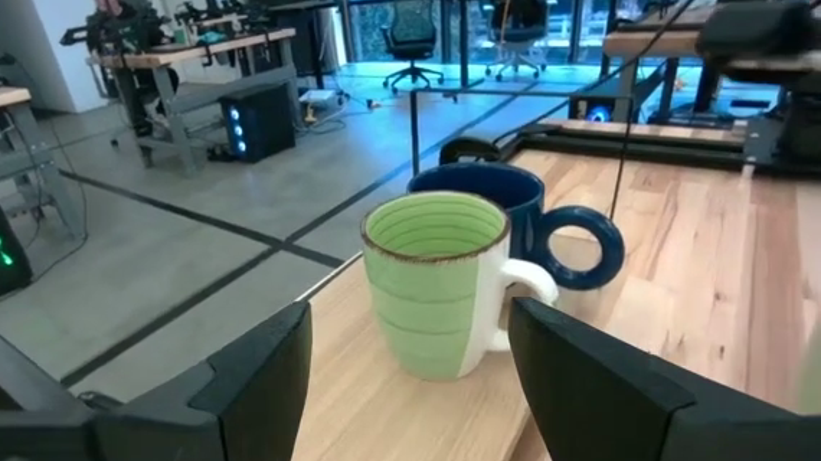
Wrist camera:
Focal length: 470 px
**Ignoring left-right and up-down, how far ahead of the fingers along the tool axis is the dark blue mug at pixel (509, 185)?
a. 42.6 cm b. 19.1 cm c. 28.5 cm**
c. 28.5 cm

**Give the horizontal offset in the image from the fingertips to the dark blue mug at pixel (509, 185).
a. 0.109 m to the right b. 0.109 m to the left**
a. 0.109 m to the right

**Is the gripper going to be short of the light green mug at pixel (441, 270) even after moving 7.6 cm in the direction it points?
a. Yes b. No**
a. Yes

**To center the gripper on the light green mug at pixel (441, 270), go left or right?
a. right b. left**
a. right

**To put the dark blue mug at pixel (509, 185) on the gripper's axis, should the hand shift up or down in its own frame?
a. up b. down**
b. down

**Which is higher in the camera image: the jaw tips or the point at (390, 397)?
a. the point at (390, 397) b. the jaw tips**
b. the jaw tips

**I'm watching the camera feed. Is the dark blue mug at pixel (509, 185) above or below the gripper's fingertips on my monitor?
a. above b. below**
a. above

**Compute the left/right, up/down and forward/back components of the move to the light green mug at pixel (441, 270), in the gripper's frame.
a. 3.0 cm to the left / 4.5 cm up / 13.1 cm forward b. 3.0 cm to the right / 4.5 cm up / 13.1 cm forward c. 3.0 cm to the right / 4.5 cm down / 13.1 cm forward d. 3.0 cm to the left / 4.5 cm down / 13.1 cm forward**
c. 3.0 cm to the right / 4.5 cm down / 13.1 cm forward

